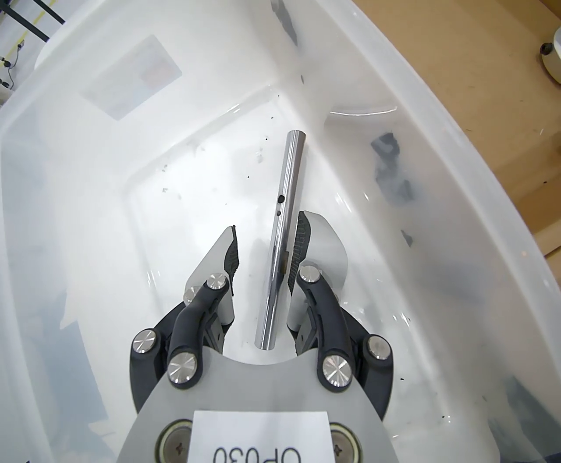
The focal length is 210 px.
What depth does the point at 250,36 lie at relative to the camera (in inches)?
5.59

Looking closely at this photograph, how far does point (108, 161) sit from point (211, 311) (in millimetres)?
183

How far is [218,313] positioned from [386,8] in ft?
0.81

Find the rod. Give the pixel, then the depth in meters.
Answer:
(285, 219), 0.138 meters

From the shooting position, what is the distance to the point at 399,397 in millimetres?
121

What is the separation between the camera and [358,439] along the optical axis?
0.05m

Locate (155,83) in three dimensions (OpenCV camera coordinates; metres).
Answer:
(-0.076, -0.099, 0.144)

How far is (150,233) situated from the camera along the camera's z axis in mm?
192

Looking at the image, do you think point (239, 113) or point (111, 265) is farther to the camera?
point (111, 265)

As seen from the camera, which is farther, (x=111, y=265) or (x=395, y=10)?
(x=111, y=265)

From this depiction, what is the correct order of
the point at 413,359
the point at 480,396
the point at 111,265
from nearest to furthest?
the point at 480,396
the point at 413,359
the point at 111,265

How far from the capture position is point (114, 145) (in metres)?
0.17

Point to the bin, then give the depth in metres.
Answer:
(438,131), 0.052 metres

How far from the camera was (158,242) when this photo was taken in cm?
18.8

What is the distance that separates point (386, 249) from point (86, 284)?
0.27m

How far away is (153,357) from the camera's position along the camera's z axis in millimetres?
66

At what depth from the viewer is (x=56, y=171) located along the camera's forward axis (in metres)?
0.16

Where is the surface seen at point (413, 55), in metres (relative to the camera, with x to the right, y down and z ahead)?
(0.109, -0.126, 0.143)

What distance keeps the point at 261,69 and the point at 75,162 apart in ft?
0.56
